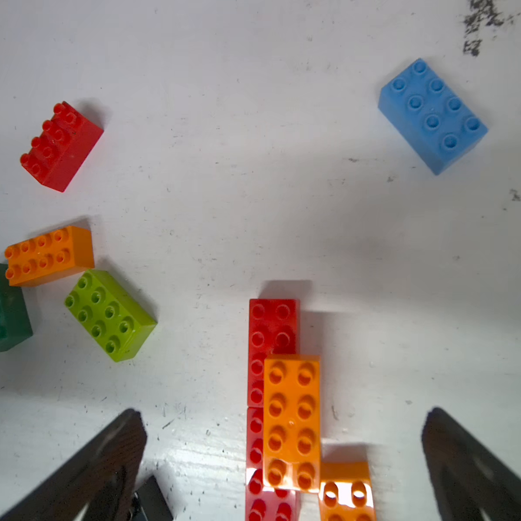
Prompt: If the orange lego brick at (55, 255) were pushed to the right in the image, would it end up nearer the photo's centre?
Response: Yes

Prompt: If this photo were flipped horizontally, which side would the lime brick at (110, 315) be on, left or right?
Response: Right

